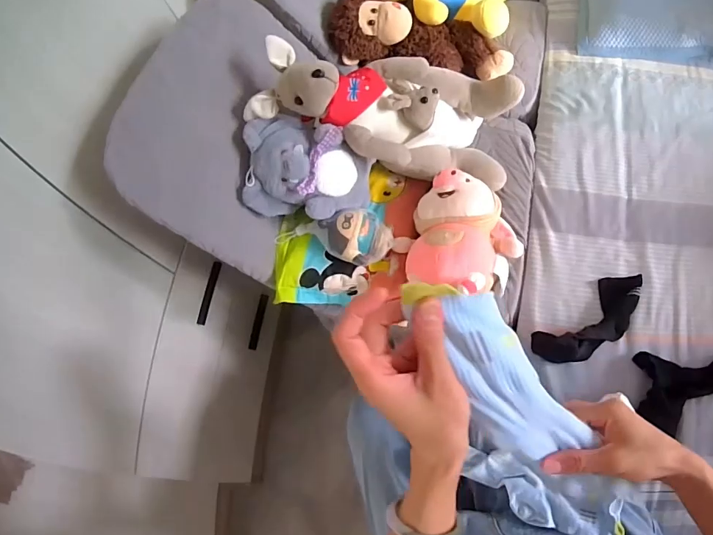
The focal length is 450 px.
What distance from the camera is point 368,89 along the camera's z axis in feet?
2.05

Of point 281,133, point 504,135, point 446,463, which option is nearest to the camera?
point 446,463

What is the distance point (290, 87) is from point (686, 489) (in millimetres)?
666

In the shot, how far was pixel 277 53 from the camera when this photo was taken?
606 millimetres

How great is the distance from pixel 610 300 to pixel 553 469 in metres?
0.38

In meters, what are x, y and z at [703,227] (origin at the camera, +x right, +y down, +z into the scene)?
(0.580, -0.067, 0.600)

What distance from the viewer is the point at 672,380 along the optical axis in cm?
53.0

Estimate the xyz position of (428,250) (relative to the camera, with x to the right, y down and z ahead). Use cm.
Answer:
(10.3, -2.5, 64.0)

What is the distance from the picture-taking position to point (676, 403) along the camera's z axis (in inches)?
19.93

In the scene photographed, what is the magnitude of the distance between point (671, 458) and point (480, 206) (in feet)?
1.48

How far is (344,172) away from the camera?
0.67 meters

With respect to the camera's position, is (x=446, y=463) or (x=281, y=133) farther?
(x=281, y=133)

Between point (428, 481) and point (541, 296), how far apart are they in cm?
43.3

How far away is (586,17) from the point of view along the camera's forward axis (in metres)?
0.82

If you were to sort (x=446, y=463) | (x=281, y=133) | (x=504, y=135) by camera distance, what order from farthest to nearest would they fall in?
1. (x=504, y=135)
2. (x=281, y=133)
3. (x=446, y=463)

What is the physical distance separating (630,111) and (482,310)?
678 mm

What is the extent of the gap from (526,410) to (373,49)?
0.73 m

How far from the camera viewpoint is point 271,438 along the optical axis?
1178mm

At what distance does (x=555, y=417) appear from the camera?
32.8 cm

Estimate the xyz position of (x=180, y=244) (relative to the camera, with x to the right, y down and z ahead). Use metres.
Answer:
(-0.386, -0.044, 0.927)

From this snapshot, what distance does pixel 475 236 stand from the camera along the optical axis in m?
0.63

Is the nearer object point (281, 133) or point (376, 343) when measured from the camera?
point (376, 343)
